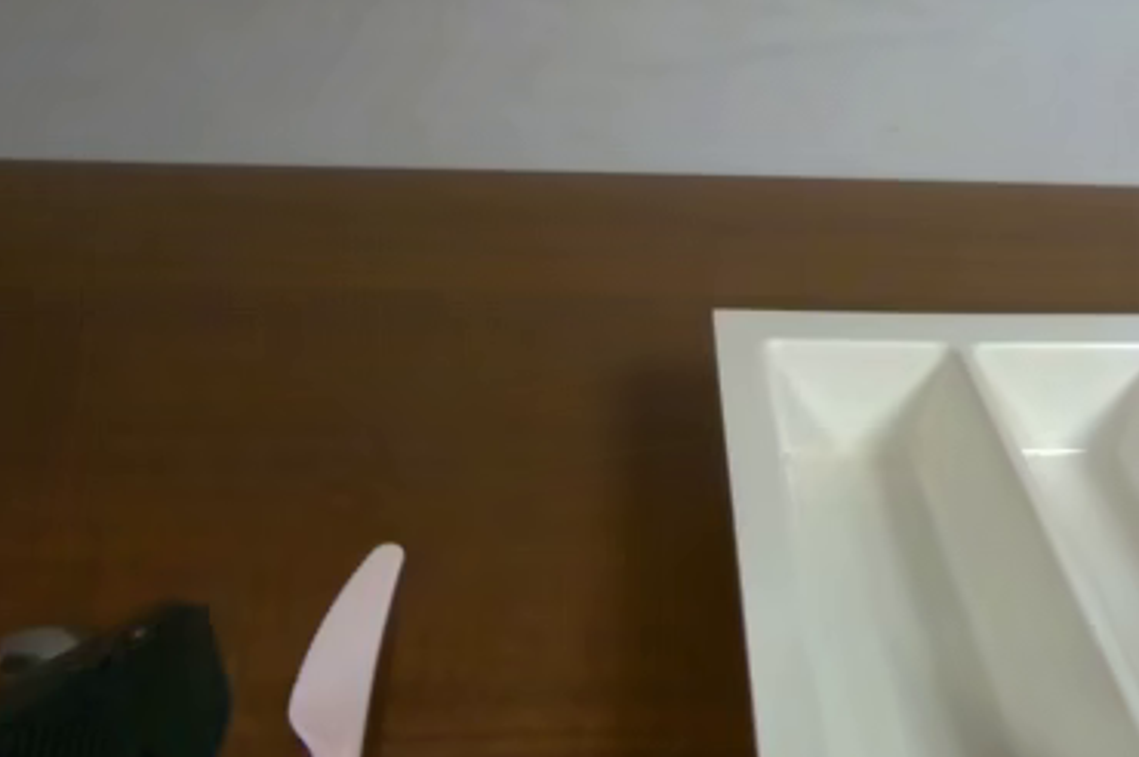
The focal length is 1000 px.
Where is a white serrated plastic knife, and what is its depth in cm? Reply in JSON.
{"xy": [337, 678], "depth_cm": 28.9}
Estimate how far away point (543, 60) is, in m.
0.59
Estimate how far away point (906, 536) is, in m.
0.35
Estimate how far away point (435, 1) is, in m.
0.57
